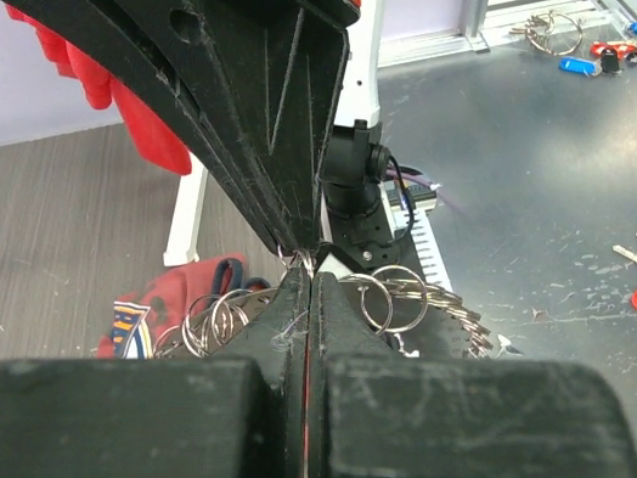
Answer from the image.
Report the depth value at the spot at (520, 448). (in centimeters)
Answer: 3.1 centimeters
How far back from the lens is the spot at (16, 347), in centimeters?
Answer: 54.8 centimeters
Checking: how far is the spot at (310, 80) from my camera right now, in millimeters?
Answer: 166 millimeters
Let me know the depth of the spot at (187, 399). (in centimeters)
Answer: 3.3 centimeters
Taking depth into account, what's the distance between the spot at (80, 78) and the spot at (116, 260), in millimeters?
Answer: 265 millimeters
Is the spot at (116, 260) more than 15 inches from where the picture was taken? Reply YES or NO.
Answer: YES
